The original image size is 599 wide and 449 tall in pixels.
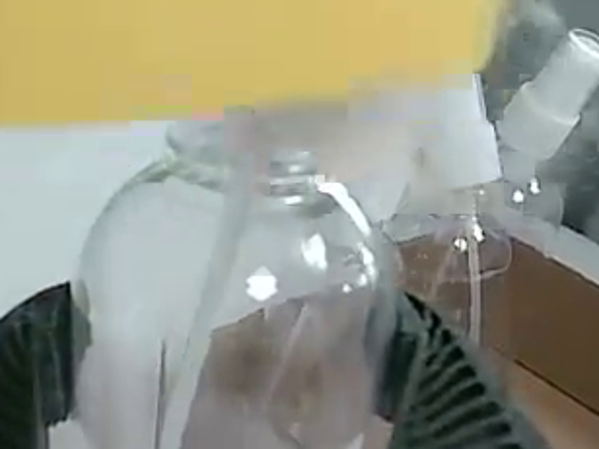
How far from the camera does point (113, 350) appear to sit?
0.117 m

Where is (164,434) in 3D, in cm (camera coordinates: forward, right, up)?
(12.1, -1.9, -2.9)

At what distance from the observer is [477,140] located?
10.45 inches

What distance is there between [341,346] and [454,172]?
0.150 meters

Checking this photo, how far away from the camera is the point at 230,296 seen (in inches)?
4.51

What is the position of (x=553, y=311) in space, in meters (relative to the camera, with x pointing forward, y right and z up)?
(0.360, 0.101, -0.035)

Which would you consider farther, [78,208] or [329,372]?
[78,208]

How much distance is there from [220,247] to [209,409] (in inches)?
0.93

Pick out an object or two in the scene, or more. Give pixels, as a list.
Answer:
- clear plastic bottle (234,240)

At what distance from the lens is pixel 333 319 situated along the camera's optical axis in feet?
0.391

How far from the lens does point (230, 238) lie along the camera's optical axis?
113mm

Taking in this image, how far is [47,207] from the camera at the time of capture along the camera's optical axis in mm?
421

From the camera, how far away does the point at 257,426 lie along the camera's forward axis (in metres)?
0.123

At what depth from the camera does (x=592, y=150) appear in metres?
0.486

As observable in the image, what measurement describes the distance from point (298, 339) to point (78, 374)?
0.100 ft
